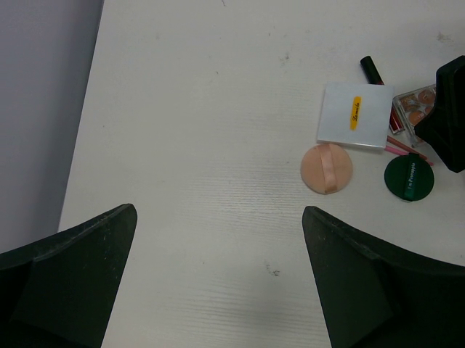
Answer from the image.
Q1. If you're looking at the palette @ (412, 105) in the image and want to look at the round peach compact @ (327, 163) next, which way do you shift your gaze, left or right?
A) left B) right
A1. A)

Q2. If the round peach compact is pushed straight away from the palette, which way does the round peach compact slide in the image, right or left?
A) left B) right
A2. A)

